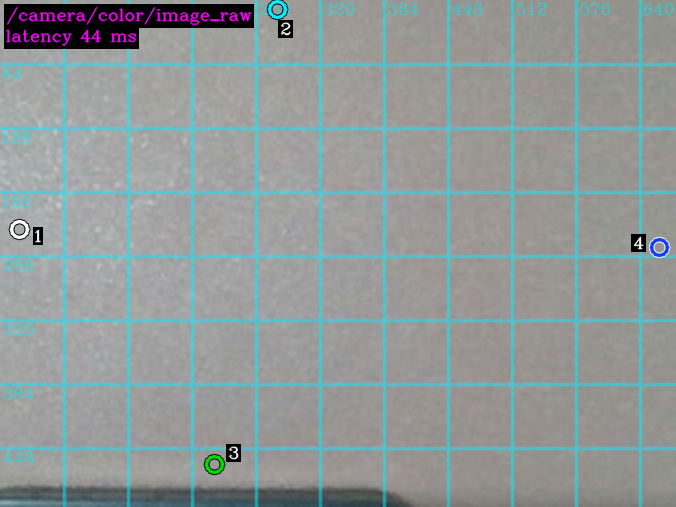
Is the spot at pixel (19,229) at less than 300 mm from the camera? Yes.
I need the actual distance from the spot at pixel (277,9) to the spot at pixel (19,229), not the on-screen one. approx 55 mm
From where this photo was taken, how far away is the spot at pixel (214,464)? 154 mm, roughly.
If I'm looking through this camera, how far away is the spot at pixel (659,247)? Around 160 mm.
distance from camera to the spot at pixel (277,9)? It's 165 mm away.
